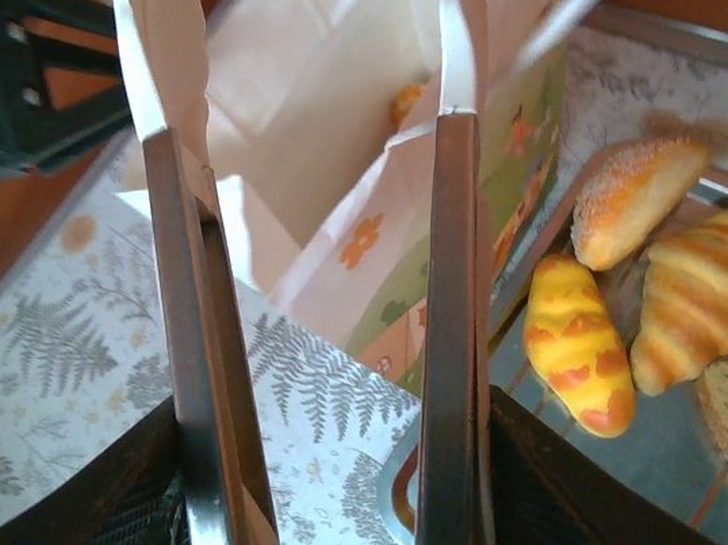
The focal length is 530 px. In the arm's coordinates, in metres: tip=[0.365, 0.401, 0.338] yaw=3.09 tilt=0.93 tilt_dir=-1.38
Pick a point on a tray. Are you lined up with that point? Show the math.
Tray: pixel (669, 459)
Going straight down, the gripper lands at: (469, 458)
Gap right in the picture ≈ 0.127 m
Gap up in the picture ≈ -0.002 m
Picture right, in the arm's axes = (cos(yaw), sin(yaw)) = (cos(3.09), sin(3.09)) = (-0.999, 0.052)
Picture up, in the arm's axes = (-sin(yaw), cos(yaw)) = (-0.052, -0.999)
Move = gap right · picture right + gap up · picture up = 0.127 · (-0.999, 0.052) + (-0.002) · (-0.052, -0.999) = (-0.127, 0.009) m
Target = tip + move = (0.365, 0.401) + (-0.127, 0.009) = (0.238, 0.410) m
Length of the move = √((-0.127)² + 0.009²) = 0.127 m
Lined up (within 0.02 m)? 0.127 ≥ 0.02, so no
